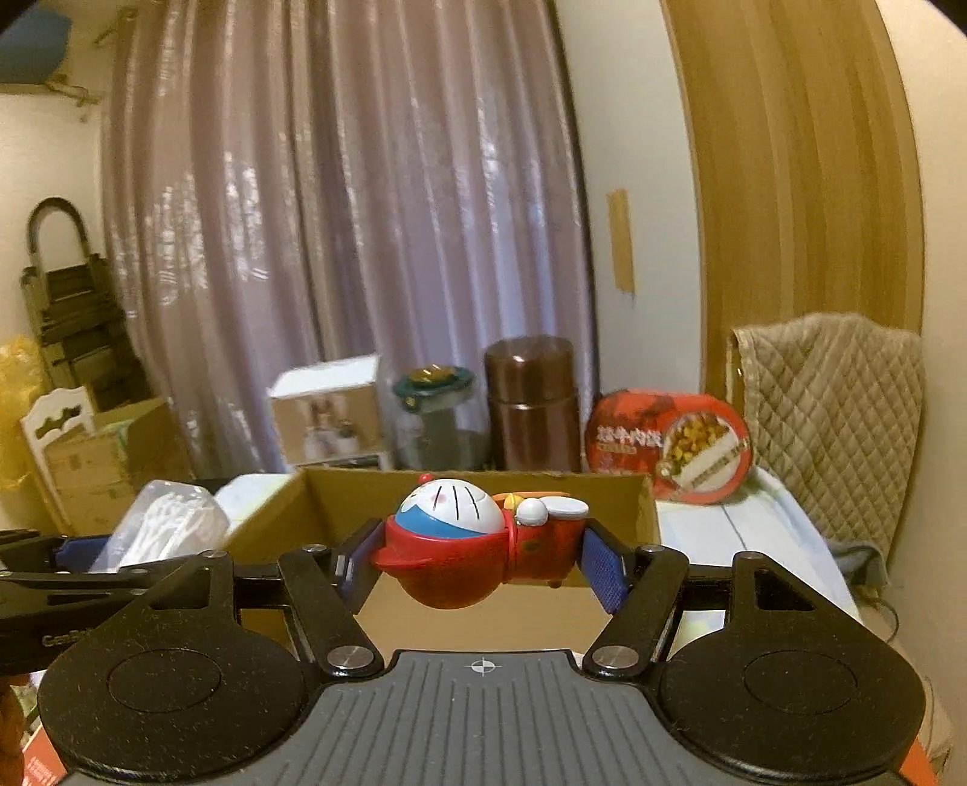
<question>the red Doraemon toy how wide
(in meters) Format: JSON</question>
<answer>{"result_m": 0.033}</answer>
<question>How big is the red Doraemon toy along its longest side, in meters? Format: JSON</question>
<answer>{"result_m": 0.055}</answer>
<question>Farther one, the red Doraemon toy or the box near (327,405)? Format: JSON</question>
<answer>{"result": "box"}</answer>
